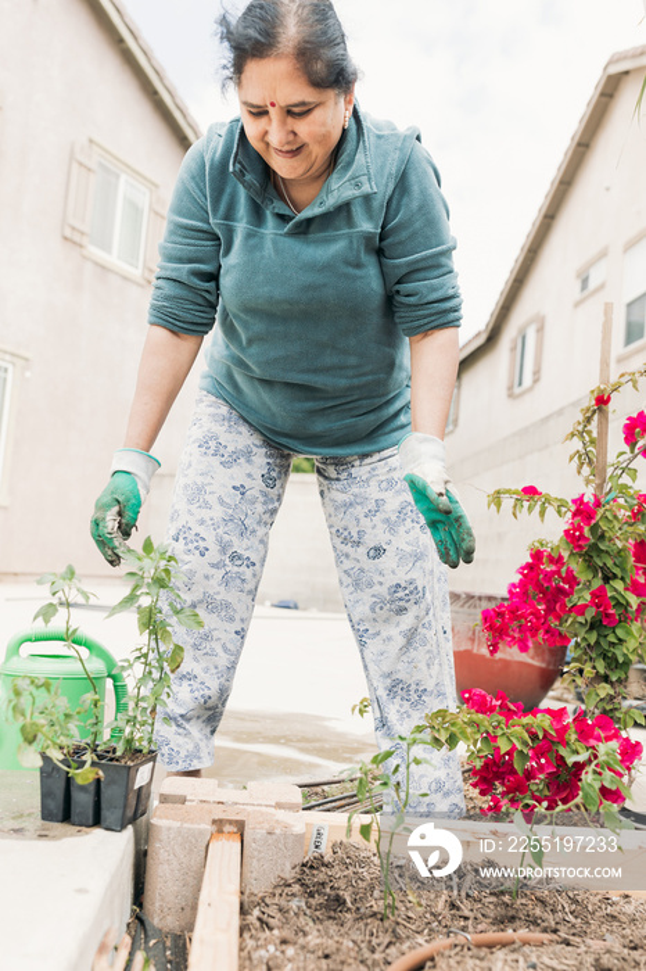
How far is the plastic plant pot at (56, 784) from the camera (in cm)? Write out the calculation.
Edges: (46, 755), (46, 821)
Physical size ~ 10.2 cm
Size in pixels = 821 - 755 = 66 px
Focal length ~ 830 px
Distance from the camera = focal length * physical size / size in pixels = 830 * 10.2 / 66 = 128.3 cm
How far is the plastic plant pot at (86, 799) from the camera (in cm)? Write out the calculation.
Edges: (89, 782), (89, 827)
Physical size ~ 6.9 cm
Size in pixels = 827 - 782 = 45 px
Distance from the camera = focal length * physical size / size in pixels = 830 * 6.9 / 45 = 127.3 cm
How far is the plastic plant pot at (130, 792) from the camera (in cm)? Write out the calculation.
Edges: (119, 761), (119, 831)
Physical size ~ 10.7 cm
Size in pixels = 831 - 761 = 70 px
Distance from the camera = focal length * physical size / size in pixels = 830 * 10.7 / 70 = 126.9 cm
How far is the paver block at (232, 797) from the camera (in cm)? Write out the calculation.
Edges: (160, 789), (302, 798)
Physical size ~ 25.2 cm
Size in pixels = sqrt((302 - 160)**2 + (798 - 789)**2) = 142 px
Distance from the camera = focal length * physical size / size in pixels = 830 * 25.2 / 142 = 147.3 cm
